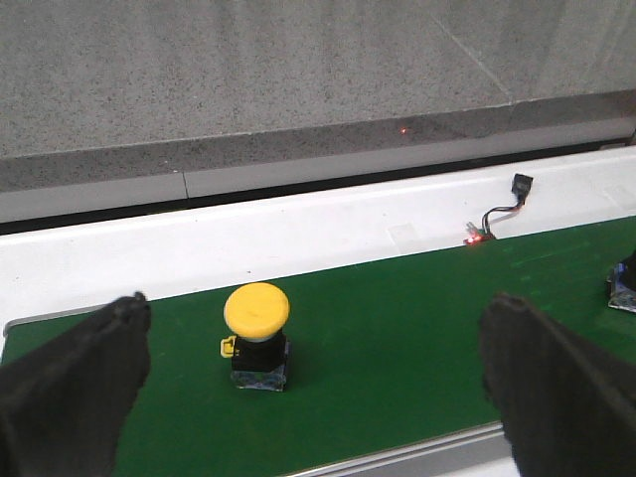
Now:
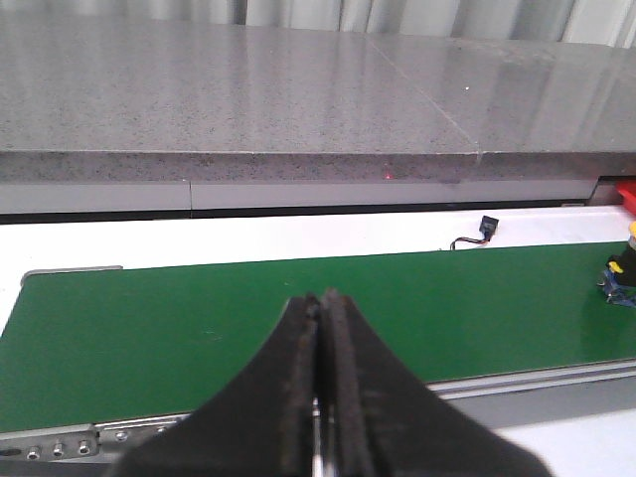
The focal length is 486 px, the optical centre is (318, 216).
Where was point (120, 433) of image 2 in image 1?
out of view
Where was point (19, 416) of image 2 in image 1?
out of view
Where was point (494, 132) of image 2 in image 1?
[526, 72]
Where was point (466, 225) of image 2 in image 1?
[497, 185]
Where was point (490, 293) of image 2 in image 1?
[540, 298]
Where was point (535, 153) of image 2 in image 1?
[576, 97]
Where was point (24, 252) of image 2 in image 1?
[9, 273]
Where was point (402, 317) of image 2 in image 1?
[443, 342]
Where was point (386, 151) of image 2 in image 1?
[403, 114]
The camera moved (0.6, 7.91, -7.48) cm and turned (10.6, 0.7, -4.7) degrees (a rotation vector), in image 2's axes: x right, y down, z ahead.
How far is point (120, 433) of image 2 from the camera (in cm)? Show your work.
In image 1: out of view, so can't triangulate
Estimated depth: about 31.1 cm
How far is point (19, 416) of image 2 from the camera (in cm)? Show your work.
In image 1: out of view, so can't triangulate
Estimated depth: about 30.7 cm
